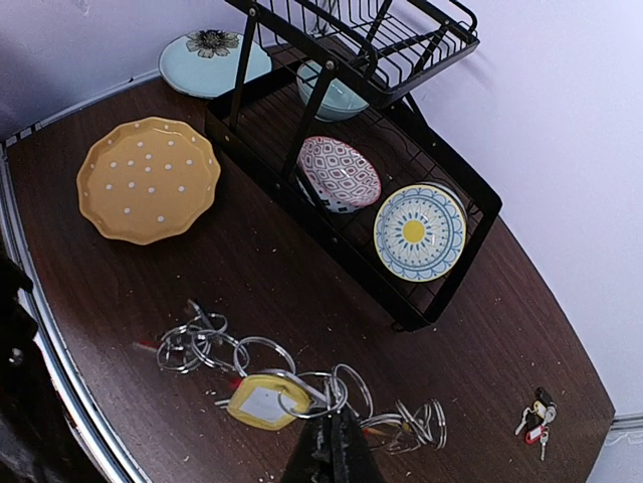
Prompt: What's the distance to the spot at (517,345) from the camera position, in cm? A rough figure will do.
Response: around 50 cm

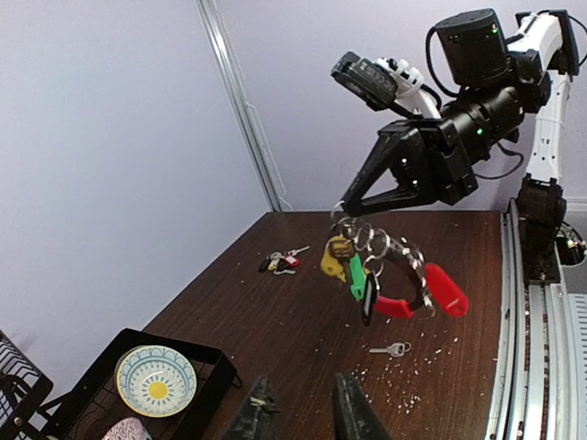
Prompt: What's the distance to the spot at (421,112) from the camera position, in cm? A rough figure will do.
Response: around 23 cm

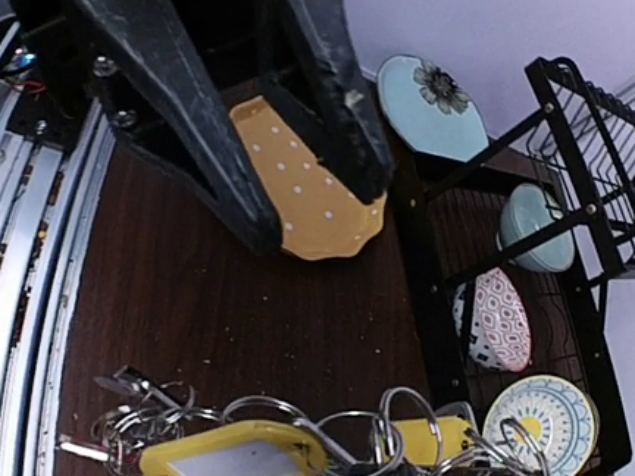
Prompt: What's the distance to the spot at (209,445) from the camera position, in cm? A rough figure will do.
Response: around 9 cm

